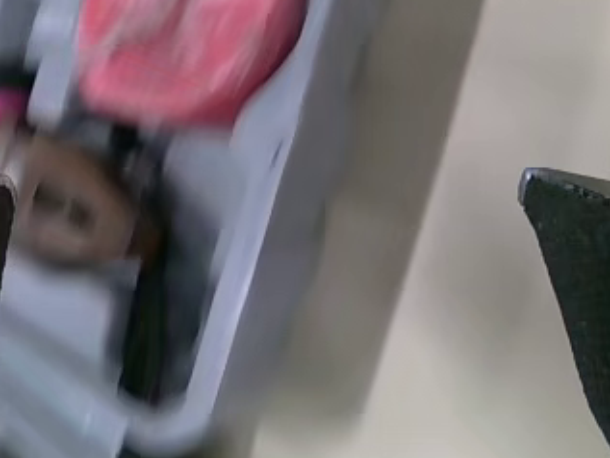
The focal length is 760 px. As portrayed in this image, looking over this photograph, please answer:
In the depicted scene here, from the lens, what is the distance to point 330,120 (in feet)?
0.41

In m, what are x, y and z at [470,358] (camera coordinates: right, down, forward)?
(0.024, 0.019, 0.116)

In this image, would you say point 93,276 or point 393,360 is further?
point 93,276

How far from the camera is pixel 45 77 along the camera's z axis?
0.16 m

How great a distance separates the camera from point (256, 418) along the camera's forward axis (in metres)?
0.14

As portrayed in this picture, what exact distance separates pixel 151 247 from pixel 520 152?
6.8 cm

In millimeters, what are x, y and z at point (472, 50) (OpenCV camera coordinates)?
(26, -28, 119)

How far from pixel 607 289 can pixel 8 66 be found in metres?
0.15

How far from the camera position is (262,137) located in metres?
0.12

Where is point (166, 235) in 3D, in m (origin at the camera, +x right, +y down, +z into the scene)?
(-0.027, 0.001, 0.145)

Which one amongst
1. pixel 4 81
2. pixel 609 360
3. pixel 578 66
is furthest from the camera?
pixel 4 81

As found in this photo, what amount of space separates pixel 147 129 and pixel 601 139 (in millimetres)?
87

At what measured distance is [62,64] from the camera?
16.1 cm

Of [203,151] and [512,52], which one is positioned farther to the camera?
[203,151]

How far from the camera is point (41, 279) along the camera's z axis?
155mm

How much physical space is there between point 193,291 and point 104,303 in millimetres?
18

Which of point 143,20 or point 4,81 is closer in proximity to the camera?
point 143,20

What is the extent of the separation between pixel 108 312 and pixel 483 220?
0.07m

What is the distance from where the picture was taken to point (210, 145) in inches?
5.53

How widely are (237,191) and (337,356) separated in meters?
0.03

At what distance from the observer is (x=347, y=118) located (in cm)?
12.7

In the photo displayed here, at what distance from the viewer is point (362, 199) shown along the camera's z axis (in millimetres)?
126

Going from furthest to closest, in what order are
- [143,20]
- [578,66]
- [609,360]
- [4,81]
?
[4,81]
[143,20]
[578,66]
[609,360]
